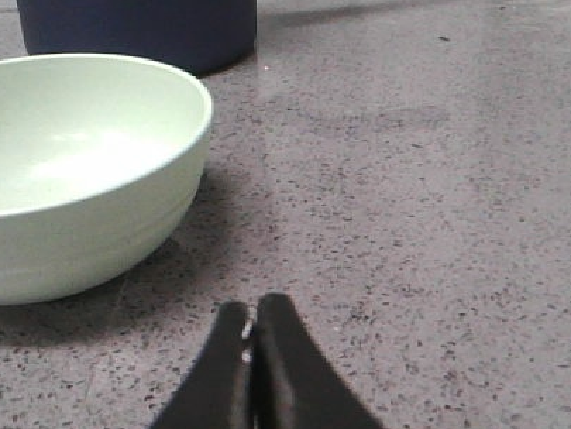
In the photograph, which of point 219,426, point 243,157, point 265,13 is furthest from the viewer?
point 265,13

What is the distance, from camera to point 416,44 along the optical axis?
48.1 cm

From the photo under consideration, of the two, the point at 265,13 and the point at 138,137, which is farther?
the point at 265,13

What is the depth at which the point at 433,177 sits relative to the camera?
319mm

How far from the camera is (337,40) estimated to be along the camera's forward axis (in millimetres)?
492

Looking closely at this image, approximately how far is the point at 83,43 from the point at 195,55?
2.64 inches

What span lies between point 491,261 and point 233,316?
7.06 inches

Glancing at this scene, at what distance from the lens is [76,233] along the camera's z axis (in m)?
0.202

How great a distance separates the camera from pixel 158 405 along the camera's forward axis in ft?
0.673

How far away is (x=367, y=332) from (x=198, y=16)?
24.9cm

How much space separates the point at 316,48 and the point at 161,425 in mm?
424

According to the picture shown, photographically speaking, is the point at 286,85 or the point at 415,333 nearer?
the point at 415,333

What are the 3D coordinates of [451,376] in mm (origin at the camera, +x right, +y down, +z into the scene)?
(49, 48, 215)

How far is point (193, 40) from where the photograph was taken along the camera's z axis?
414 millimetres

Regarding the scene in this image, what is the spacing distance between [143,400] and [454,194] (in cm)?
16.4

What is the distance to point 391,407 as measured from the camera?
20.5 centimetres

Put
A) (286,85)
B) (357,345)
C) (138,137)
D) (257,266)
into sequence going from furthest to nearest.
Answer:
1. (286,85)
2. (138,137)
3. (257,266)
4. (357,345)

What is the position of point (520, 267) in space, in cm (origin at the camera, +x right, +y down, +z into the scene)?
(8.5, 1.9, 26.1)

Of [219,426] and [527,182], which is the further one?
[527,182]

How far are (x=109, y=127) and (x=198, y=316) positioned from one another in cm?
11.2

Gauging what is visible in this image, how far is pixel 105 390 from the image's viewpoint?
210 millimetres

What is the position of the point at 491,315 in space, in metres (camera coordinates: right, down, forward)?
(0.068, 0.033, 0.239)

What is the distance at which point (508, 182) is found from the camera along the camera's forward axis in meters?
0.314
